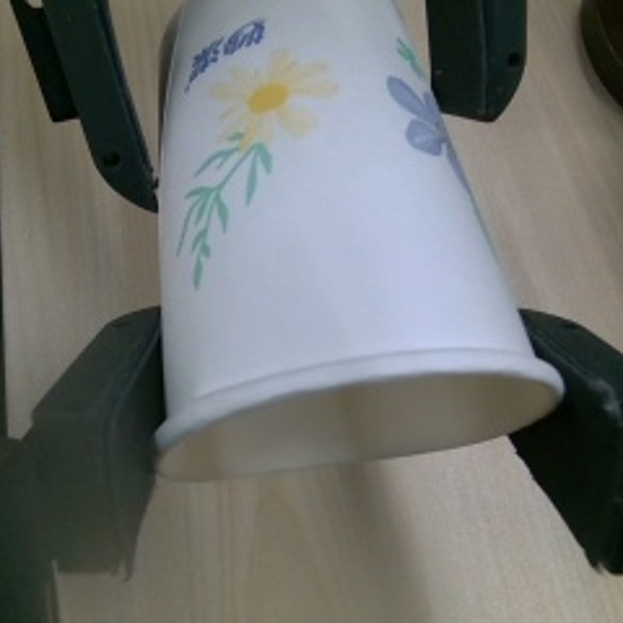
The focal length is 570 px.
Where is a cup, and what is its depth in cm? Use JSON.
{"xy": [349, 356], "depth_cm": 5.8}
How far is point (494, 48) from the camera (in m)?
0.109
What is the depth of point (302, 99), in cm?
7.1
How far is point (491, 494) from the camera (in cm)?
15.5
